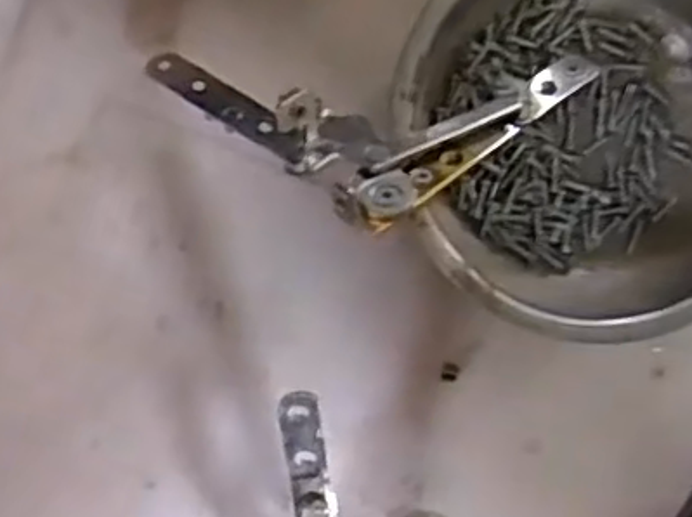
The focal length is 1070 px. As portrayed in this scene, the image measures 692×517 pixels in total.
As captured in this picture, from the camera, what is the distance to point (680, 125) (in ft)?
1.71

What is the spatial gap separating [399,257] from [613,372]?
4.92 inches

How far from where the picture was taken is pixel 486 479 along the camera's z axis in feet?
1.77

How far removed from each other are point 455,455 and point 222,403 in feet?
0.39

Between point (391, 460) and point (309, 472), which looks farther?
point (391, 460)

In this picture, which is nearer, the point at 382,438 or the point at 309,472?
the point at 309,472

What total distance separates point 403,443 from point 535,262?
11.1cm

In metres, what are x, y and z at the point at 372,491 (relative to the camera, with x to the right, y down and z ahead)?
(0.013, 0.118, 0.538)

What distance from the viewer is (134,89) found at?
0.51 meters

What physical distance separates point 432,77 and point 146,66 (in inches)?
5.30

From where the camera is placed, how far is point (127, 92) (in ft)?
1.68

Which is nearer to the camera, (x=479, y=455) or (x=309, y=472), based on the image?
(x=309, y=472)

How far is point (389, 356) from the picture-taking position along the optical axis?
0.52 meters

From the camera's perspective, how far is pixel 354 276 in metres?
0.52

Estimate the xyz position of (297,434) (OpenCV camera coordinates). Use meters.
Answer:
(-0.022, 0.078, 0.475)

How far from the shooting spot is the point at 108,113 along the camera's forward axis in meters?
0.51

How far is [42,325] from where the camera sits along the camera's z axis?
0.52m

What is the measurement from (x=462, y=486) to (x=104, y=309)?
0.20m

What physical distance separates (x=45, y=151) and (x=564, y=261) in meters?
0.26

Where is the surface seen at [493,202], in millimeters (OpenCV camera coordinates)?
(70, -27, 513)

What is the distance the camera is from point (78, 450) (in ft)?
1.71
